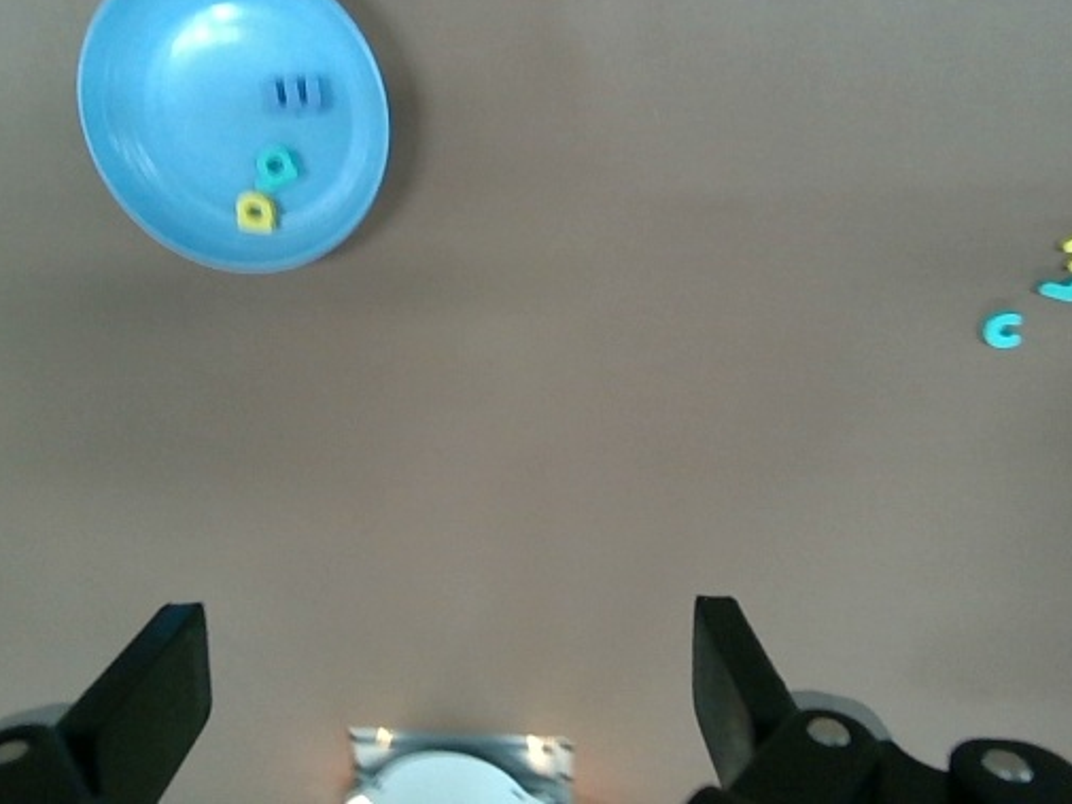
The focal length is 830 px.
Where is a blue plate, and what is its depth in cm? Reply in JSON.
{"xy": [230, 88], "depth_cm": 52.3}
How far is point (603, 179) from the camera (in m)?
0.530
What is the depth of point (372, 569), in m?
0.660
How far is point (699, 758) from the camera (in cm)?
70.8
